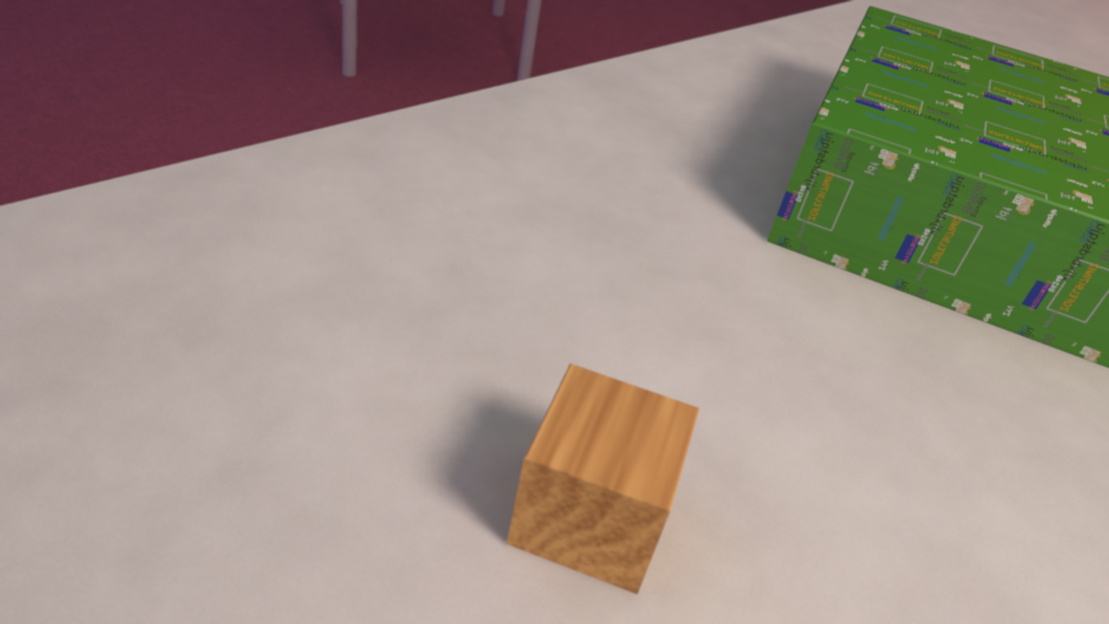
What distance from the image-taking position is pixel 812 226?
37.2 centimetres

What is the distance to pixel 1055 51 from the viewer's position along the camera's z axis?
2.109 feet

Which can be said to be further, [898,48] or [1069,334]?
[898,48]

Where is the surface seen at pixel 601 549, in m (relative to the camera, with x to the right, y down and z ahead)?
(0.013, 0.064, 0.232)

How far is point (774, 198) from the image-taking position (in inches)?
16.37

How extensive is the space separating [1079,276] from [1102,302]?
15 mm

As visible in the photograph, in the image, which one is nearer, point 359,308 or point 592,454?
point 592,454

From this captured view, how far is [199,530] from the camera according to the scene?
0.234m

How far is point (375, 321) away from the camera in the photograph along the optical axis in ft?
1.006

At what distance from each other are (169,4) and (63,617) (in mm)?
2070

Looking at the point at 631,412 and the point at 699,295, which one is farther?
the point at 699,295

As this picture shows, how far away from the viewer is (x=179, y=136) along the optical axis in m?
1.572

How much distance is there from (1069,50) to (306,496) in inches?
25.86

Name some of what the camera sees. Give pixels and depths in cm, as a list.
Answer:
- cube (601, 477): 21.9 cm

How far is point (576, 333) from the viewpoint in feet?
1.046

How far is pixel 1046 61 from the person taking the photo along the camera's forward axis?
444 millimetres

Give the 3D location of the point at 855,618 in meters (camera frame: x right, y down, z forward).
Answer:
(0.085, 0.086, 0.245)
